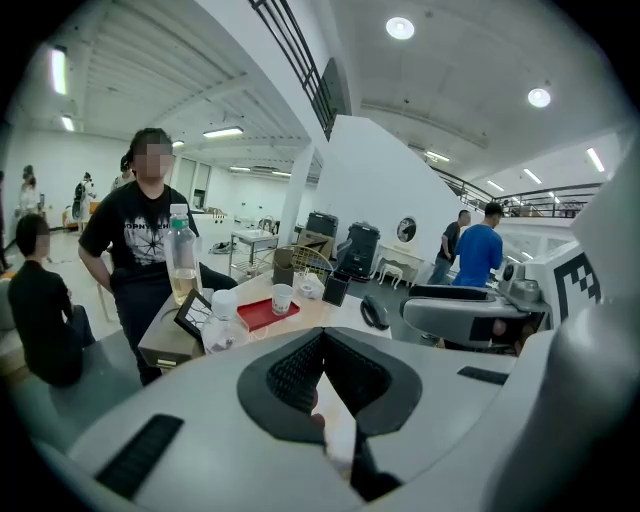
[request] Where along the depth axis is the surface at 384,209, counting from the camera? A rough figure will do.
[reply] The depth is 306 centimeters.
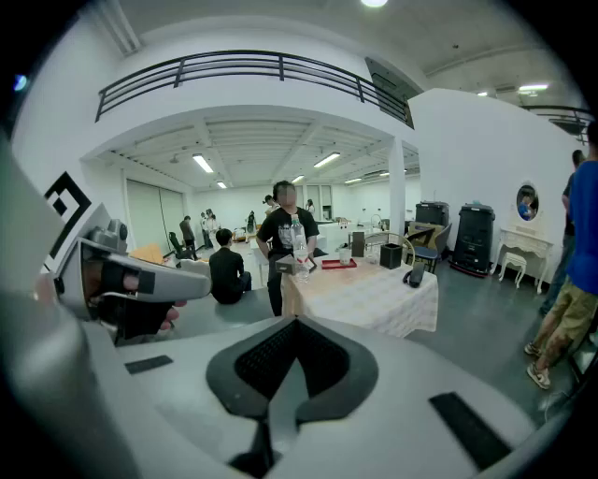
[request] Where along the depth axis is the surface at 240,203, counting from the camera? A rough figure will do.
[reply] The depth is 498 centimeters.
